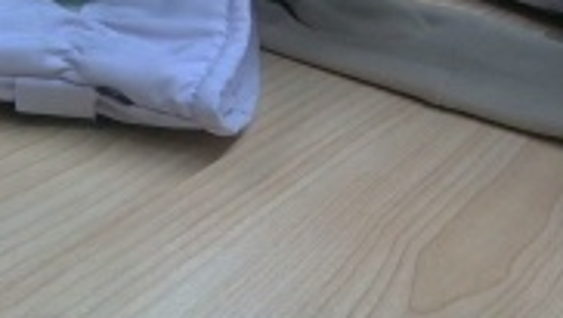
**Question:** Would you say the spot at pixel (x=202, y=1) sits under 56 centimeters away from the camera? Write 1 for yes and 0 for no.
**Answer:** 1

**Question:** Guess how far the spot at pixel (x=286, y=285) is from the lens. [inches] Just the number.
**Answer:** 7.1

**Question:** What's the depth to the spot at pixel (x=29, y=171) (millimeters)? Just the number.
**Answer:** 207

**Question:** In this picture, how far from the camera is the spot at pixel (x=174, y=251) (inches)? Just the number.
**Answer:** 7.3

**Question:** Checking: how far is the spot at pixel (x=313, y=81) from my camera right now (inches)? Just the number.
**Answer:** 10.8

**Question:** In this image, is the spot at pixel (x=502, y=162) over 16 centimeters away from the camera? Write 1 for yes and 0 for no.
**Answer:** 1

